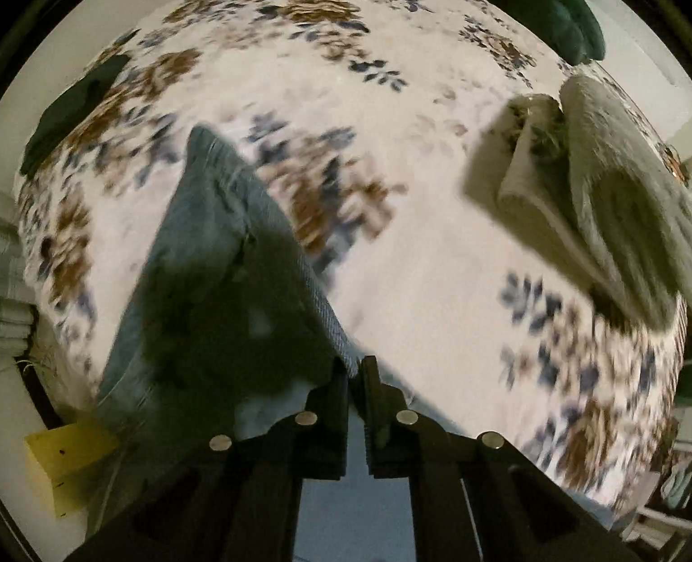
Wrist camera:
depth of the spot at x=285, y=55
Measure in m.

0.258

Say how far the spot at x=556, y=475 is from the spot at x=229, y=148. Measure in m.

0.470

Say the depth of the spot at x=229, y=148. Measure in m.

0.217

The spot at x=511, y=382 is how far from the camera? Measure in m.

0.194

Along the viewing direction, how far away is the spot at x=146, y=263? Measure in m.

0.194

Estimate the camera's range to the spot at x=556, y=475. Measure in m.

0.180

